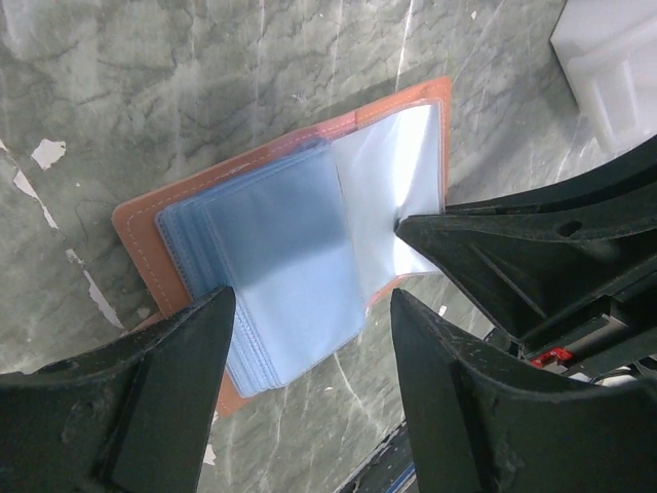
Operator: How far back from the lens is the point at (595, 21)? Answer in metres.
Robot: It's 0.238 metres away.
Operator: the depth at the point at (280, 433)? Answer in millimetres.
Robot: Close to 213 millimetres.
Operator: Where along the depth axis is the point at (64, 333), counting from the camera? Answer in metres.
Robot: Estimated at 0.127 metres.
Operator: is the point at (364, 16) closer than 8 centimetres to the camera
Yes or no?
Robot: No.
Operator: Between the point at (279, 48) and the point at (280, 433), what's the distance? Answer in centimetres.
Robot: My estimate is 18.4 centimetres.
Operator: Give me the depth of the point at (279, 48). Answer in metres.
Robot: Close to 0.143 metres.
